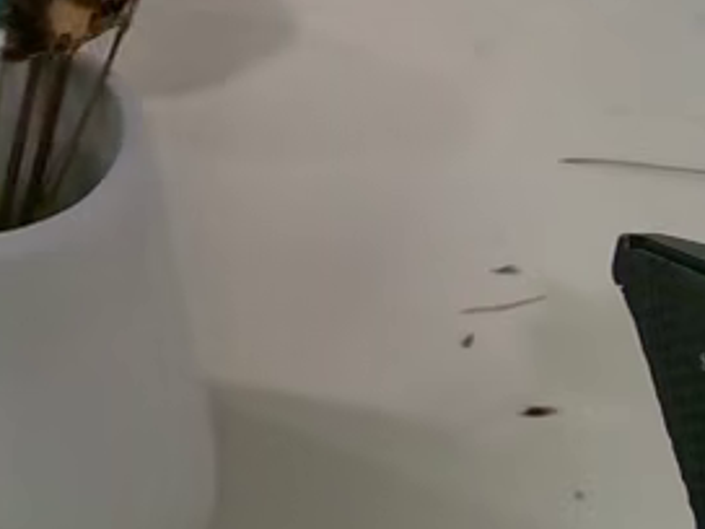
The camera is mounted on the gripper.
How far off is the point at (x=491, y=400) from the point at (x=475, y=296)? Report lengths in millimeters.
37 millimeters

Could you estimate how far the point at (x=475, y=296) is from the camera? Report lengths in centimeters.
Around 31.7 centimeters.

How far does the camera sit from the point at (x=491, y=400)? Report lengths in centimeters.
Roughly 29.2 centimeters.

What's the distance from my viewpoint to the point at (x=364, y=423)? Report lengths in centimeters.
I'd estimate 28.1 centimeters.

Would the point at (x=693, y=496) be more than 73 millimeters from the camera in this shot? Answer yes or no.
yes

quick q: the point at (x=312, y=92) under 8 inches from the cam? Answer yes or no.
no

